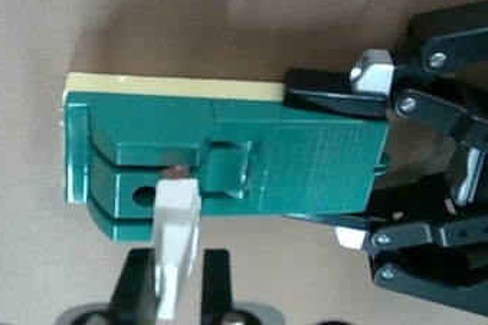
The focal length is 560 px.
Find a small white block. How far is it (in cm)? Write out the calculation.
Location: (176, 243)
Edges: (172, 319), (178, 178)
Size in pixels = √((178 − 172)² + (319 − 178)²) = 141 px
Real size ≈ 3.9 cm
Distance from the camera = focal length × real size / size in pixels = 560 × 3.9 / 141 = 15.5 cm
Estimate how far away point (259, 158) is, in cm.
20.4
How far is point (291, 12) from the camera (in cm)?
21.0
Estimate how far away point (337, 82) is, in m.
0.21
